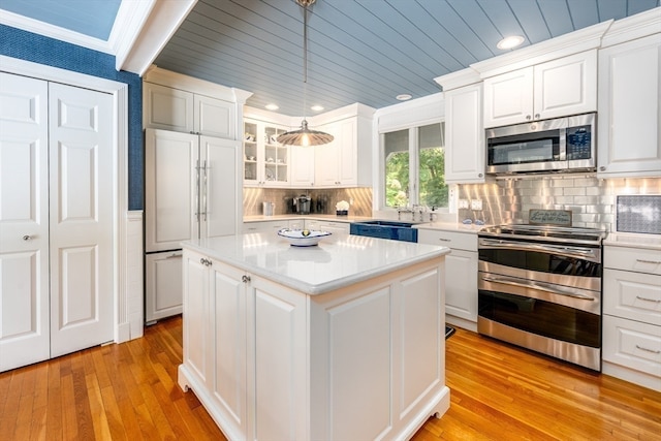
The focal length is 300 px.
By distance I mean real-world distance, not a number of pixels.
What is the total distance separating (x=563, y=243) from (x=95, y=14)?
144 inches

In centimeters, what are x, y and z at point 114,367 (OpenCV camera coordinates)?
(-160, 108, 224)

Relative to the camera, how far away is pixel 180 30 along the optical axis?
2.25 metres

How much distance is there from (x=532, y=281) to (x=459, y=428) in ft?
4.36

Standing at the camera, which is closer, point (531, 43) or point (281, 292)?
point (281, 292)

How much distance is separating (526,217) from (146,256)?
12.1 ft

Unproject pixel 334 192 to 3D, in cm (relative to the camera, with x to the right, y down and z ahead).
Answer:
(6, -46, 502)

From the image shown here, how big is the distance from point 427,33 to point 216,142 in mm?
2285

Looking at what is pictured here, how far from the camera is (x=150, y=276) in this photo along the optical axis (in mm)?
2908

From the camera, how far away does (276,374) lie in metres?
1.23

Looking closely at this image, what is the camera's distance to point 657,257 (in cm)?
193

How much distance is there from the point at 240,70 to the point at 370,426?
3083mm

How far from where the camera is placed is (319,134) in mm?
2268

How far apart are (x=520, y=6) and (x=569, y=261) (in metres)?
1.79

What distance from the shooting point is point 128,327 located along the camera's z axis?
2654 millimetres

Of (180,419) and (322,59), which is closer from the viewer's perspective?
(180,419)

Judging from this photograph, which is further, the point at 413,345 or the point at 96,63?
the point at 96,63

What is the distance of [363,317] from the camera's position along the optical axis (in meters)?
1.28

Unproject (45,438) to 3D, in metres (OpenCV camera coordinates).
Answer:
(-1.47, 1.12, 1.56)

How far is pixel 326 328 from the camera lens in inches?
44.7

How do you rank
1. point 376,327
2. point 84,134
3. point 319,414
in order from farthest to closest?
point 84,134, point 376,327, point 319,414

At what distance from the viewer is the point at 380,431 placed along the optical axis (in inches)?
54.4

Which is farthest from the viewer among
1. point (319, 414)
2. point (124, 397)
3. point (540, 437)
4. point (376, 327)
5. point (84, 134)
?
point (84, 134)
